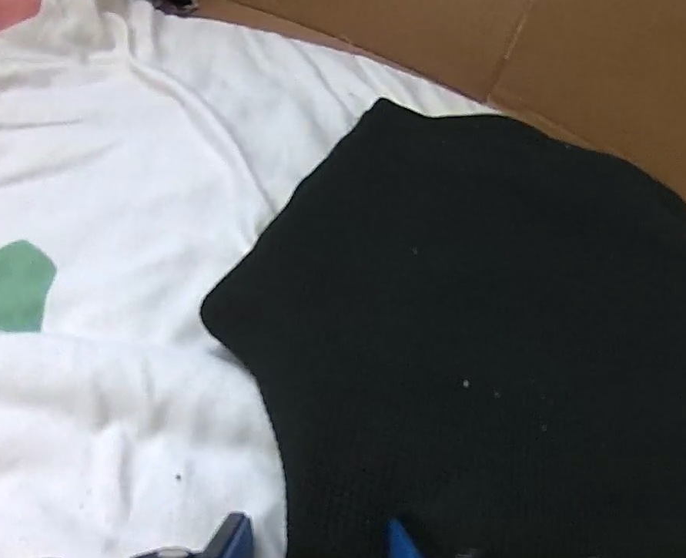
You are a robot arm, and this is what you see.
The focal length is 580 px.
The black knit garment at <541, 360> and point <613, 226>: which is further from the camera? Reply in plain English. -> Between the black knit garment at <541, 360> and point <613, 226>, the more distant from the lens is point <613, 226>.
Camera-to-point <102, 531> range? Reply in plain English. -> The camera sees point <102, 531> at a depth of 142 millimetres.
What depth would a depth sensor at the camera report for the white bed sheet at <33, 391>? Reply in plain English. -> The estimated depth of the white bed sheet at <33, 391> from the camera is 167 millimetres.
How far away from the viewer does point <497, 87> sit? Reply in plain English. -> In this image, the depth of point <497, 87> is roughly 490 millimetres.
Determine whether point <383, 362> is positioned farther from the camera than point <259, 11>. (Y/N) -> N
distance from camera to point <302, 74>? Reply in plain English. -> The distance between the camera and point <302, 74> comes out to 376 millimetres.
